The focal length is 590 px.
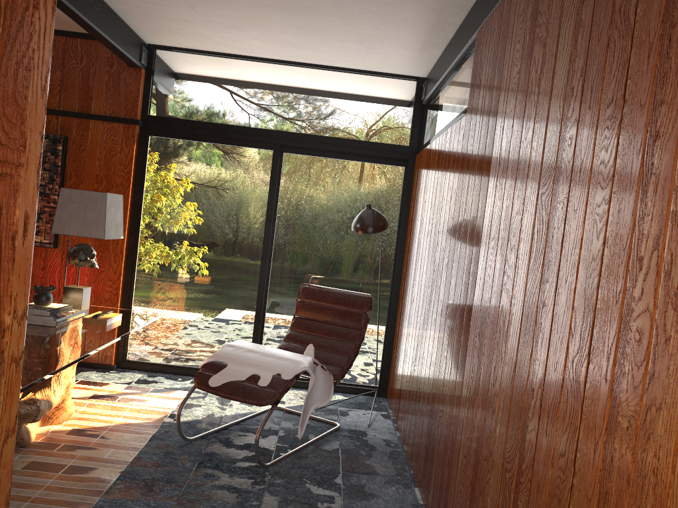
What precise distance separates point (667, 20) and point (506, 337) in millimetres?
1072

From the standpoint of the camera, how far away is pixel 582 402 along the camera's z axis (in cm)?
135

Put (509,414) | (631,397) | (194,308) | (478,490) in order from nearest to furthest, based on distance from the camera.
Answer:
(631,397) < (509,414) < (478,490) < (194,308)

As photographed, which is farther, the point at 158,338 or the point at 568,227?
the point at 158,338

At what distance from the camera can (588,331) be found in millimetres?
1359

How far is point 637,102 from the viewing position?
126 centimetres

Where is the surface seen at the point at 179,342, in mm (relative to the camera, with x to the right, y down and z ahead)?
(-1278, 715, 4712)

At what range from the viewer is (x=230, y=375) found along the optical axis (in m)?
3.28

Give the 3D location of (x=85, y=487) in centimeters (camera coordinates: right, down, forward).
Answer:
(-116, 107, 269)

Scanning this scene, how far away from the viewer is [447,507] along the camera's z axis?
8.05 ft

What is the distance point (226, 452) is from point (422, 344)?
1.27m

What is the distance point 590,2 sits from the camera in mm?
1566

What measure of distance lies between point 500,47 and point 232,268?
9.45 ft

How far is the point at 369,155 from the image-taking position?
468cm

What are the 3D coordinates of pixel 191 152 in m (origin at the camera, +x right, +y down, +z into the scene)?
(-1.17, -0.80, 4.64)

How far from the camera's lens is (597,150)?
1.42 m

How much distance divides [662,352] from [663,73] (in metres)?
0.55

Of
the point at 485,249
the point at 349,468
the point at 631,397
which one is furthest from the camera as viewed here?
the point at 349,468

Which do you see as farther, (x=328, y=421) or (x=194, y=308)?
(x=194, y=308)

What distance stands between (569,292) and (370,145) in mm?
3314

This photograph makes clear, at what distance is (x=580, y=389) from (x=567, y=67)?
0.91m

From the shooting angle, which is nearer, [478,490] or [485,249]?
[478,490]

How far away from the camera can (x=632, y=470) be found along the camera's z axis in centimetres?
112
